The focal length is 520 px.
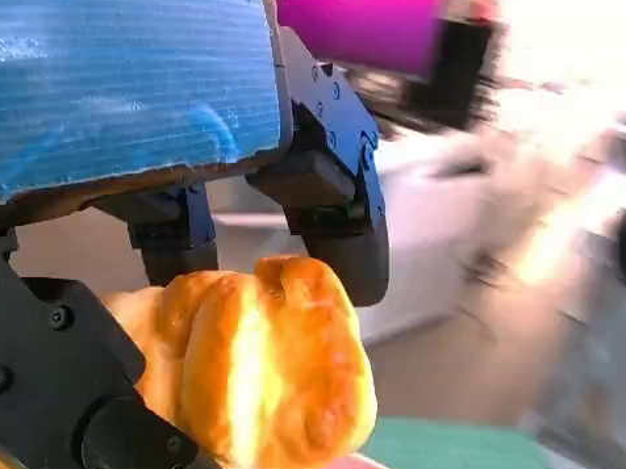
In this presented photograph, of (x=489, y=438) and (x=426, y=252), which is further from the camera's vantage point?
(x=426, y=252)

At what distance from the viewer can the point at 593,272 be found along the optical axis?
952 millimetres

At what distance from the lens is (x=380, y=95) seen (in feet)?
6.084

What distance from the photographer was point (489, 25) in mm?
1612

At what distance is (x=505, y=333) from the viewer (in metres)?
2.177

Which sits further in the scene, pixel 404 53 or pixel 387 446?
pixel 404 53

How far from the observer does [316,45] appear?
1848 mm

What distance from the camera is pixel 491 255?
2.952 meters

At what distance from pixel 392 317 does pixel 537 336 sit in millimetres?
702

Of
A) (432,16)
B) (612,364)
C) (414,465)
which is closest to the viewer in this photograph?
(414,465)

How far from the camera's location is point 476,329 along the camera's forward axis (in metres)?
2.166

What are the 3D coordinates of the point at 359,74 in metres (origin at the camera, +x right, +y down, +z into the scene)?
(0.162, -0.563, 1.830)

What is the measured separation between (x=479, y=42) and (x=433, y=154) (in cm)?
38.7

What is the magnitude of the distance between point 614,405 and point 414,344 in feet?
3.299

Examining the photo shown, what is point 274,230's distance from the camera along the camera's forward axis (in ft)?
4.068

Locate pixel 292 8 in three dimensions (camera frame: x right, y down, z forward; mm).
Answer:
(-75, -819, 1869)

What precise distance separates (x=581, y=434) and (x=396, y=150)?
2.557 ft

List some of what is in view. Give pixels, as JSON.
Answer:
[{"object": "held bread", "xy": [241, 381]}]
